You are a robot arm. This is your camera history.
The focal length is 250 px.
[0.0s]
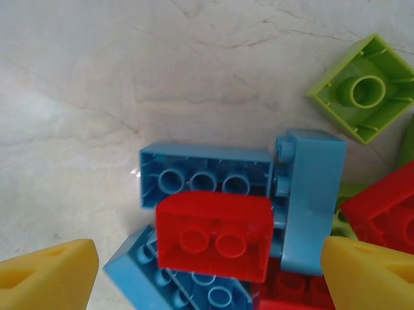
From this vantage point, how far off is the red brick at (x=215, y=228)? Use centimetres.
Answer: 11
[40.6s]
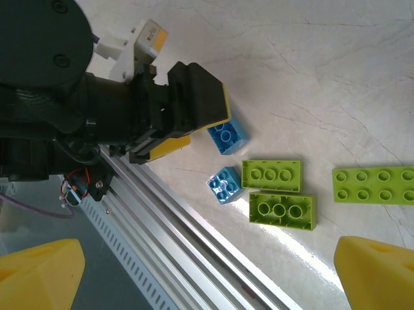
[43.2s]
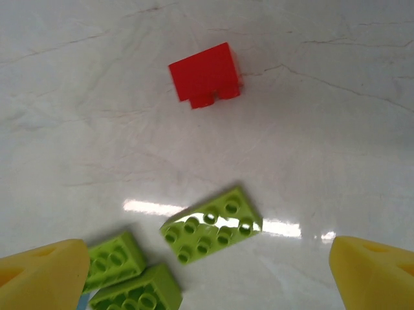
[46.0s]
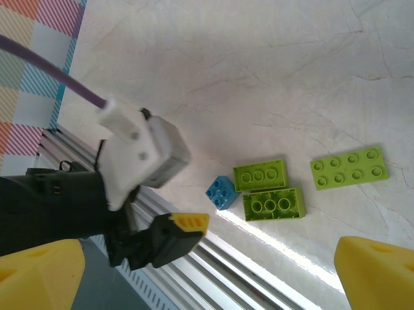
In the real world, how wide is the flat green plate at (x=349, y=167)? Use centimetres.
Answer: 3
